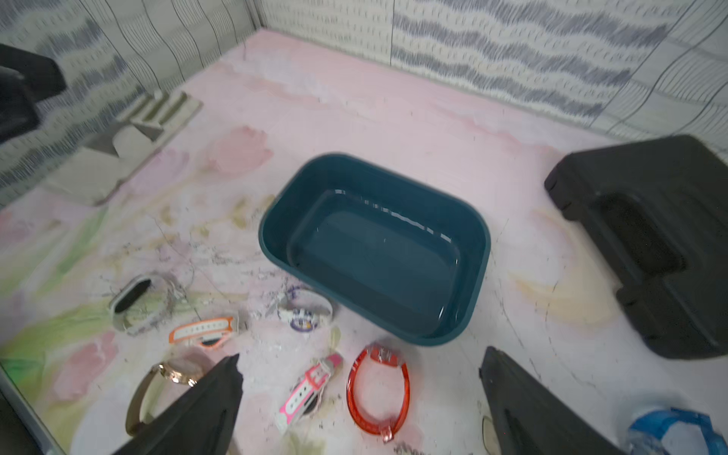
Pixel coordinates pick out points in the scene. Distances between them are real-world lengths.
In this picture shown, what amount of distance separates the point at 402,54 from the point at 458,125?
0.206 meters

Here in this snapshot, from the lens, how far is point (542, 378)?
266mm

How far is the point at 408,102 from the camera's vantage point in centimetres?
49.7

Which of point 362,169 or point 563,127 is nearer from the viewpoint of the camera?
point 362,169

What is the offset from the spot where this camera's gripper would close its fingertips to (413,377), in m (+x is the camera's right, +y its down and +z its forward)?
(0.056, 0.102, 0.176)

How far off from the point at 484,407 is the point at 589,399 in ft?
0.343

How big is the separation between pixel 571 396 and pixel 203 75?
79.5cm

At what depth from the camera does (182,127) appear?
48.3 centimetres

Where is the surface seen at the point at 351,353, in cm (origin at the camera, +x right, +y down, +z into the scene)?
(-0.9, 13.6, 28.5)

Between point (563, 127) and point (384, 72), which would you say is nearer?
point (563, 127)

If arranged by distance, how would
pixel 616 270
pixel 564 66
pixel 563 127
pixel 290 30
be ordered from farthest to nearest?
pixel 290 30, pixel 563 127, pixel 564 66, pixel 616 270

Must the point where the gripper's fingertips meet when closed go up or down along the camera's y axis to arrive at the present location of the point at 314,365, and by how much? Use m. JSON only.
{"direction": "down", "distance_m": 0.095}

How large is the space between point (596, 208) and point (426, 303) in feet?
0.772

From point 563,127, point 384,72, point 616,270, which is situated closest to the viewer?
point 616,270

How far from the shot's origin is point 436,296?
0.307 meters

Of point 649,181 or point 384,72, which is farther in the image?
point 384,72

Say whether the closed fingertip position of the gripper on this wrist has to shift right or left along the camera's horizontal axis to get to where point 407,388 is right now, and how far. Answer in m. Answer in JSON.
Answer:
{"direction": "right", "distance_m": 0.048}

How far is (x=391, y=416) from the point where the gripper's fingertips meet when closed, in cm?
20.9

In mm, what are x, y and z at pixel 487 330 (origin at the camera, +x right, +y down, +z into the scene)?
(145, 114, 291)

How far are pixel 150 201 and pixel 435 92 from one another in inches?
20.97

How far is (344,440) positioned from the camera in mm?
248

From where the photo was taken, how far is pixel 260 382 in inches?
10.80

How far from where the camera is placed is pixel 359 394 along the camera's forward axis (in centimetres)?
26.6

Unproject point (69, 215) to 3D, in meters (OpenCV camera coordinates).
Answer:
(-0.445, -0.010, 0.389)

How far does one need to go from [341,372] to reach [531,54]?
0.543 meters

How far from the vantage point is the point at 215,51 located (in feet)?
2.070

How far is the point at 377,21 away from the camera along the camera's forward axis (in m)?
0.523
